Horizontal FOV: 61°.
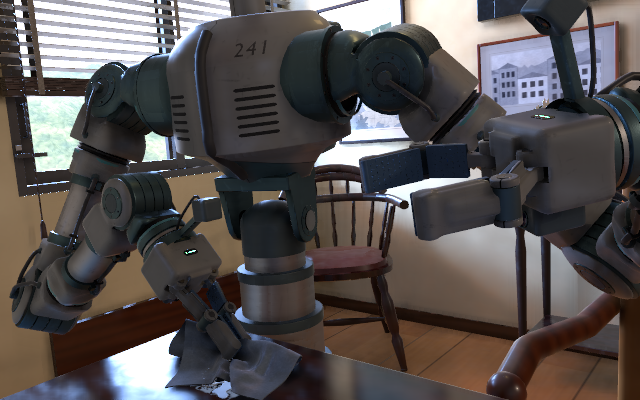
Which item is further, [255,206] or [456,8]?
[456,8]

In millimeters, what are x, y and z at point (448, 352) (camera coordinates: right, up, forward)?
(573, -680, 2406)

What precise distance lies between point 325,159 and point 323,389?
2.565 meters

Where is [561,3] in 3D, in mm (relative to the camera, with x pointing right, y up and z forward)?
(138, 113, 309)

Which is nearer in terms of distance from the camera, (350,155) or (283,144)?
(283,144)

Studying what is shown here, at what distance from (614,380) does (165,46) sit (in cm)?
230.9

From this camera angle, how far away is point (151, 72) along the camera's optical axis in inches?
31.06

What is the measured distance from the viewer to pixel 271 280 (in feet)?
2.638

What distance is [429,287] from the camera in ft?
8.975

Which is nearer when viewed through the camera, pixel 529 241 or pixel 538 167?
pixel 538 167

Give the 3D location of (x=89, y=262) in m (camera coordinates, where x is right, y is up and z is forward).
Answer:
(-0.307, -0.083, 0.719)

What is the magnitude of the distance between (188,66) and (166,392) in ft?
1.336

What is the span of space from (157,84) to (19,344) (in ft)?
5.535

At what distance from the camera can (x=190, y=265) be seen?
611 mm

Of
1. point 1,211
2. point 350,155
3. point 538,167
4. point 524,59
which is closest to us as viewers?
point 538,167

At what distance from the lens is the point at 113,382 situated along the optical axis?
1.853 feet

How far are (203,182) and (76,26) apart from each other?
2.943 ft

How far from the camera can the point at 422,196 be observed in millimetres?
274

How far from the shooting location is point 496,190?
10.87 inches

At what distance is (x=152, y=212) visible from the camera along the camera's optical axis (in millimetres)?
653

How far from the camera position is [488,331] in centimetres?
255.2

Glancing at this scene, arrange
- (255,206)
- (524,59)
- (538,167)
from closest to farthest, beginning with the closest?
(538,167) → (255,206) → (524,59)

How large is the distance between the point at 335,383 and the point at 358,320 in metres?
1.956
